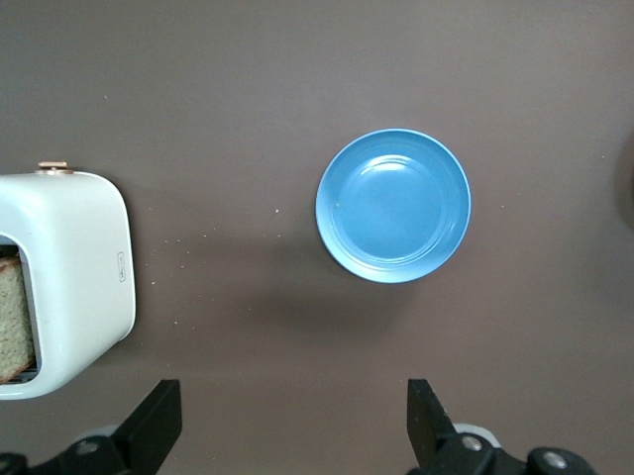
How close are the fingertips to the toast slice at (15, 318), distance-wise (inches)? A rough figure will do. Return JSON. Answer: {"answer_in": 13}
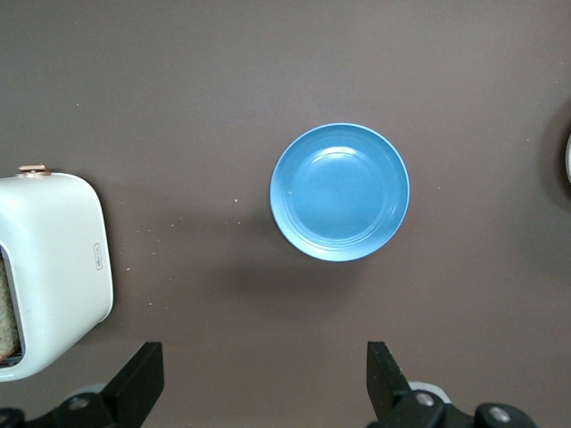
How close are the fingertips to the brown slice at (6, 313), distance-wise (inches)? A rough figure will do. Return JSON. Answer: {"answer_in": 14}
